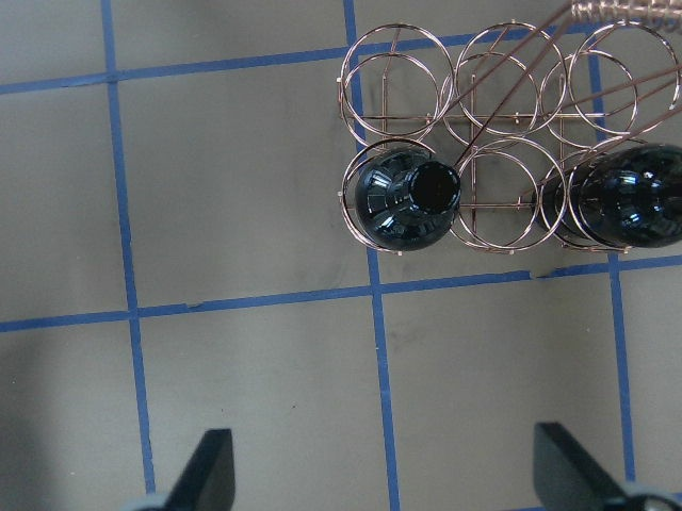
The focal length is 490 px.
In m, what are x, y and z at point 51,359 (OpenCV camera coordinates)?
(-0.300, 0.109, 0.497)

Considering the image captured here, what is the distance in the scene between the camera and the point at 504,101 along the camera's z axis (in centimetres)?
48.3

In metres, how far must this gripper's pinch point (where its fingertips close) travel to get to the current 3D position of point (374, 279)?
0.334

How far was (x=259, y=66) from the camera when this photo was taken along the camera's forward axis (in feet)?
1.608

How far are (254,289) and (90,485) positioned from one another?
0.862ft

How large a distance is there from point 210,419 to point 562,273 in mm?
382

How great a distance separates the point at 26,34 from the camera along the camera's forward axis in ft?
1.613

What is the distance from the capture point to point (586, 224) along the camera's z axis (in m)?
0.369

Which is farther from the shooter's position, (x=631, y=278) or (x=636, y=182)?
(x=631, y=278)

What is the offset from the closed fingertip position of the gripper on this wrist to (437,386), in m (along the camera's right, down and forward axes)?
(0.079, 0.075, 0.333)

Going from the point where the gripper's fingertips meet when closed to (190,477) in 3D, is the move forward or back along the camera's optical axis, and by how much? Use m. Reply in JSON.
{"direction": "back", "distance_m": 0.043}

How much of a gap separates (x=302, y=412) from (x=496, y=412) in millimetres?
194

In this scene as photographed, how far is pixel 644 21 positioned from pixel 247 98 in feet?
1.257

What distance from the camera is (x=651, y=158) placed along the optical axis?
0.325 m

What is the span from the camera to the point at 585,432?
492mm

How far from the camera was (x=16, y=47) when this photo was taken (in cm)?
49.2

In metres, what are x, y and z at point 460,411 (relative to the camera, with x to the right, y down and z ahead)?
(0.113, 0.160, 0.493)

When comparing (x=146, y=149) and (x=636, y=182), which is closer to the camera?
(x=636, y=182)

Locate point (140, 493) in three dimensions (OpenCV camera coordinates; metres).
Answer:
(-0.210, 0.245, 0.498)

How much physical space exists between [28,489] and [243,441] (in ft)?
0.748

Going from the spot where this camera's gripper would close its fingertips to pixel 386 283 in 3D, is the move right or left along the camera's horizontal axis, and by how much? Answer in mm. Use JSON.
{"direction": "right", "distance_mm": 28}

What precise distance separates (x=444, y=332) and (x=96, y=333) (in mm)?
351

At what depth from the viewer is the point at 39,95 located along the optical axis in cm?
49.3

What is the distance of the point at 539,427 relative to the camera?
14.3cm

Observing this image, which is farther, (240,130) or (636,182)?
(240,130)
